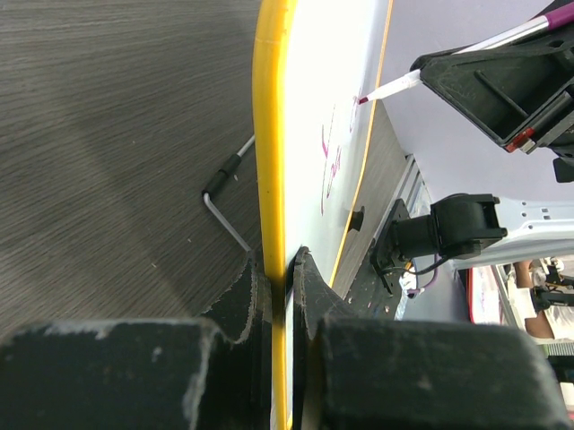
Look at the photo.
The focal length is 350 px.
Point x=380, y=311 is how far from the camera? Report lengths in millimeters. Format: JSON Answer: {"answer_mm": 474}
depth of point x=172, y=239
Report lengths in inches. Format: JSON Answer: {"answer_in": 10}
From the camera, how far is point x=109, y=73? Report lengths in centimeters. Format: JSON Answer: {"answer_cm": 24}
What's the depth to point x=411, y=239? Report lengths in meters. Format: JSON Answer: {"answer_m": 0.53}
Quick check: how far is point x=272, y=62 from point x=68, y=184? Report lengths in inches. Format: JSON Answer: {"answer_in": 7}
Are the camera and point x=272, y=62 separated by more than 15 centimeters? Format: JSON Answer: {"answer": false}
